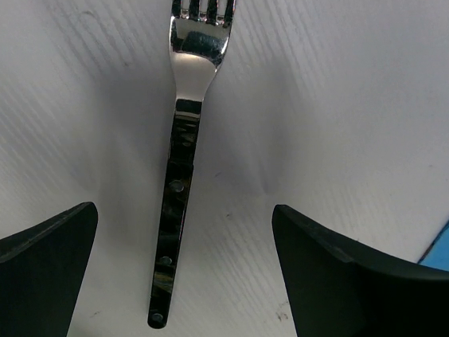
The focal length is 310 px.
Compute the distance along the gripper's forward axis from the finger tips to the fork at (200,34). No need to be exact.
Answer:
Roughly 4 centimetres.
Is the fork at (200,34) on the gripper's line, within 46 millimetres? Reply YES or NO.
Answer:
NO
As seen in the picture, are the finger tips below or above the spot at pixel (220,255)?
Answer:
Above.
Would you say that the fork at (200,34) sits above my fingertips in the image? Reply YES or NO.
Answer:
YES.
